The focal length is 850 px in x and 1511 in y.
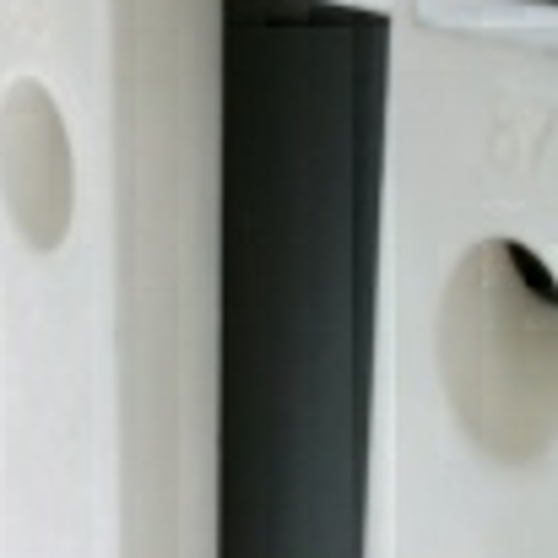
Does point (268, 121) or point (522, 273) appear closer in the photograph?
point (522, 273)

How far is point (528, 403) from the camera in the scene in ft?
0.349

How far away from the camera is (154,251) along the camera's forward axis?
0.131 metres

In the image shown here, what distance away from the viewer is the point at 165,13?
126mm

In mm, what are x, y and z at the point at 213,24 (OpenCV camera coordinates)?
(-10, -23, 135)

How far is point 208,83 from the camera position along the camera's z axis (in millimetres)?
136

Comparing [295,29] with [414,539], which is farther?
[295,29]

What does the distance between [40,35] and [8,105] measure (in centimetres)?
1.1

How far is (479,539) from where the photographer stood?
10.5 centimetres

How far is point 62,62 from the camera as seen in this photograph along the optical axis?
4.84 inches

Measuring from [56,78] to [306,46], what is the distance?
0.040 metres

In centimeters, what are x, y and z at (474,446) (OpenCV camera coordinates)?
(2.3, 1.1, 10.4)

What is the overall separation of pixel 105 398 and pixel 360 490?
0.045 metres

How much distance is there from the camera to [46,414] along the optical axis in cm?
13.7

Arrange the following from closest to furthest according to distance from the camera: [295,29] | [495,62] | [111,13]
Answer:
[495,62]
[111,13]
[295,29]

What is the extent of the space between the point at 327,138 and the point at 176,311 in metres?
0.029

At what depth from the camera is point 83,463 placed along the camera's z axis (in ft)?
0.443

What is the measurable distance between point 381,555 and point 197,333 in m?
0.045

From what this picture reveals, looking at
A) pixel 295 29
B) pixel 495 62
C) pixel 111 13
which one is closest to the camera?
pixel 495 62

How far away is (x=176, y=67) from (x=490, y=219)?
0.052m

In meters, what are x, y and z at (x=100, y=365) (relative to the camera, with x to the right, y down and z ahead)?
(-0.027, 0.007, 0.130)

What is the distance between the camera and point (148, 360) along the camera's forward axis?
0.440ft

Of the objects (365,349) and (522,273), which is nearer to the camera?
(522,273)
